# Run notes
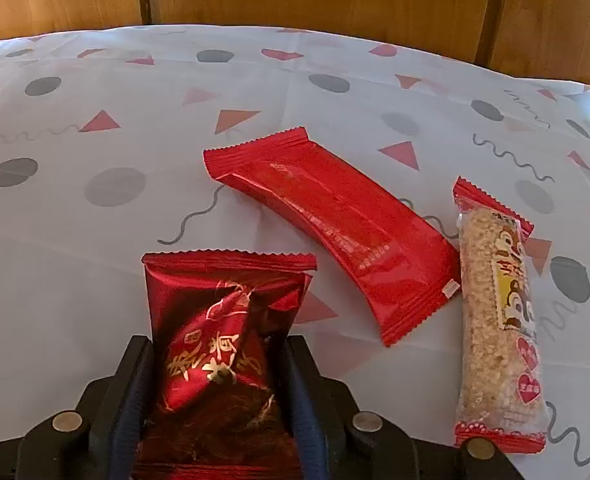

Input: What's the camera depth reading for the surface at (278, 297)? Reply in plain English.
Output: The surface at (278, 297) has a depth from the camera of 114 mm.
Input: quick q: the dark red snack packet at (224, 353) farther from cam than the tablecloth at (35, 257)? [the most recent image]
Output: no
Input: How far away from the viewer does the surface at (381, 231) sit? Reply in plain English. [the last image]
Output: Relative to the camera, the surface at (381, 231) sits at a depth of 157 mm.
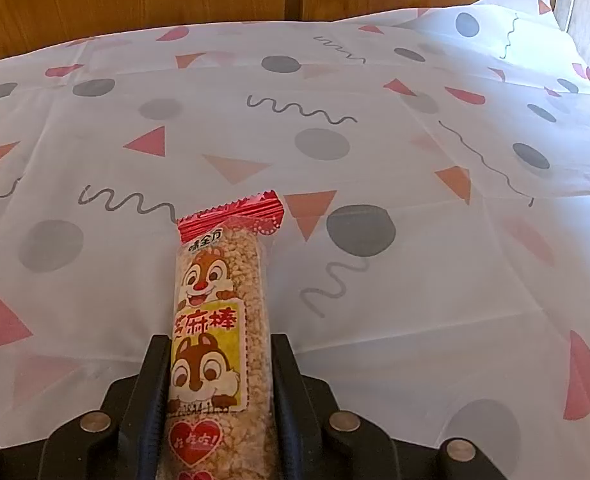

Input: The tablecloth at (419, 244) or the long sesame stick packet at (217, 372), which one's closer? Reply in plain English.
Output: Of the long sesame stick packet at (217, 372) and the tablecloth at (419, 244), nearest the camera position is the long sesame stick packet.
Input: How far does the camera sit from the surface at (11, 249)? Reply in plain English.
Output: Measured from the camera, the surface at (11, 249) is 139 mm away.
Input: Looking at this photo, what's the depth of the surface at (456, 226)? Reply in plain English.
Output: Measured from the camera, the surface at (456, 226) is 176 mm away.
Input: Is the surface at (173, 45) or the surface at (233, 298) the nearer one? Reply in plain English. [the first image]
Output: In the depth comparison of the surface at (173, 45) and the surface at (233, 298), the closer one is the surface at (233, 298).
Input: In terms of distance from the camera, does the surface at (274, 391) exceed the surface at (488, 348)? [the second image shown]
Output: no
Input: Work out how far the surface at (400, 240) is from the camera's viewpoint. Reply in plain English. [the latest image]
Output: The camera is separated from the surface at (400, 240) by 167 mm.
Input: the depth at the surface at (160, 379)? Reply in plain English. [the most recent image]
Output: The z-distance from the camera to the surface at (160, 379) is 90 mm.
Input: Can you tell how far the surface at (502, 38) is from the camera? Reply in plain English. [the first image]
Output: The distance between the camera and the surface at (502, 38) comes out to 357 mm.
